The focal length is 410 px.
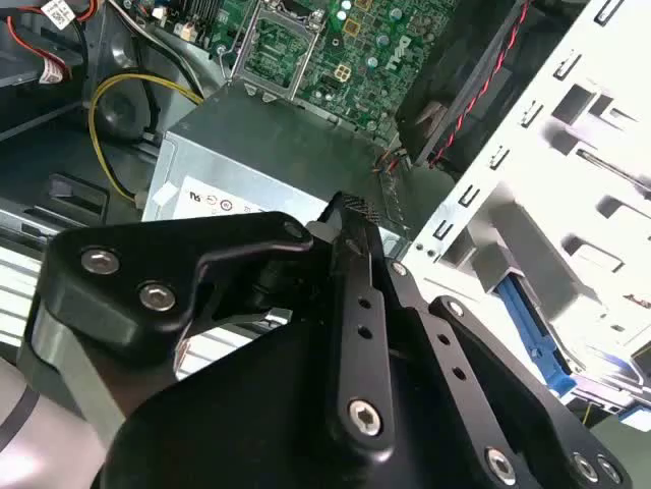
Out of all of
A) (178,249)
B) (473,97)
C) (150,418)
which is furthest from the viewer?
(473,97)

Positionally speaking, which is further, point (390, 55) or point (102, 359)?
point (390, 55)

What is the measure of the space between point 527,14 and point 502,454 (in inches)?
6.92

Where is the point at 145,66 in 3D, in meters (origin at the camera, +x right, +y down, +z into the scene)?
(-0.144, -0.142, 0.323)

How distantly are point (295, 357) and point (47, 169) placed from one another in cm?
27.1

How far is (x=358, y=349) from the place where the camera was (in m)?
0.077

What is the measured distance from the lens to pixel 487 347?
10.3cm

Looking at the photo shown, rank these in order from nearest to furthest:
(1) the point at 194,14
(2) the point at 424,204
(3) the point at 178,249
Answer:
(3) the point at 178,249 < (2) the point at 424,204 < (1) the point at 194,14

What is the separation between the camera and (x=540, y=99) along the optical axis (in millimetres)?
169

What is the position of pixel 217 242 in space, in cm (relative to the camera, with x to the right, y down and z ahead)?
(-2.4, 0.0, 9.3)

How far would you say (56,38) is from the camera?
30.4 centimetres

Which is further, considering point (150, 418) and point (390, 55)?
point (390, 55)

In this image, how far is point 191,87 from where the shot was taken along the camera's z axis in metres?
0.318

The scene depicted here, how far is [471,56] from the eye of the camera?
0.621 ft

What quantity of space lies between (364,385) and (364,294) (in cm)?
3.0

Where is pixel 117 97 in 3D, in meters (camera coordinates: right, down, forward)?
(-0.174, -0.123, 0.338)

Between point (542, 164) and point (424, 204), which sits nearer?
point (424, 204)

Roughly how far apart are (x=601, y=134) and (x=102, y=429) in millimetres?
404

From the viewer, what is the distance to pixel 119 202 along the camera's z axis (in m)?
0.286

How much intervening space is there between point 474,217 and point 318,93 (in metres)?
0.190

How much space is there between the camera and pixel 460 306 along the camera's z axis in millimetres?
119

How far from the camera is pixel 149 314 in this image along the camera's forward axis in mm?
67

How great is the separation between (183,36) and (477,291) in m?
0.373
